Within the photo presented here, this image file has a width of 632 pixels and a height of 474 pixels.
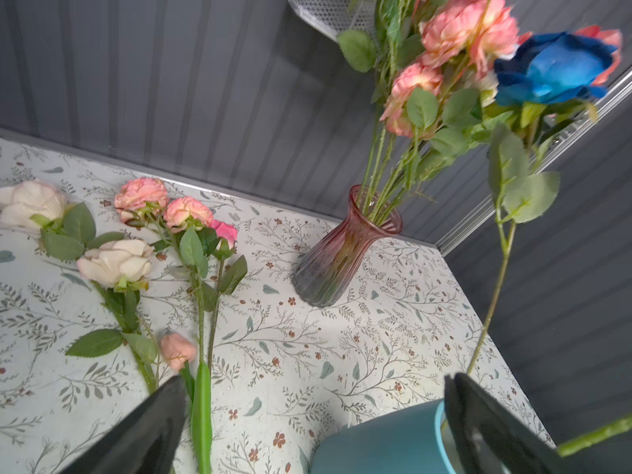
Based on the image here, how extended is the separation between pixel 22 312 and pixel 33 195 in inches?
5.81

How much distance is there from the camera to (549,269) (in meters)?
0.698

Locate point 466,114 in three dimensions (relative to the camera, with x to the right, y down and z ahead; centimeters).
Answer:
(14.3, -11.0, 25.3)

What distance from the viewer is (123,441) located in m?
0.065

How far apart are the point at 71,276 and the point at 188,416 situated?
0.763ft

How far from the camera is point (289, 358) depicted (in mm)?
422

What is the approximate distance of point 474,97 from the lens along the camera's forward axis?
0.241 meters

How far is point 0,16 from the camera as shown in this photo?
36.8cm

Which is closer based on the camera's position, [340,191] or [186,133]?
[186,133]

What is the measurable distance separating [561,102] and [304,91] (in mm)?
408

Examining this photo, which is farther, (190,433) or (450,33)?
(190,433)

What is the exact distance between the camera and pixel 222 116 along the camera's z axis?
0.508 metres

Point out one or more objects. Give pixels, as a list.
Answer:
- red glass vase [343,249]

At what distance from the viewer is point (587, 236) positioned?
25.28 inches

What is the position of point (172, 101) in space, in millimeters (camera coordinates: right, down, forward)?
(-256, -226, 474)

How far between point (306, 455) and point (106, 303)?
32.3cm

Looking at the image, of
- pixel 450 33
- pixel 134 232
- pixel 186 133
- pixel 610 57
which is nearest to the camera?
pixel 610 57

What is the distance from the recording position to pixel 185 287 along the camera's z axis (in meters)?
0.415
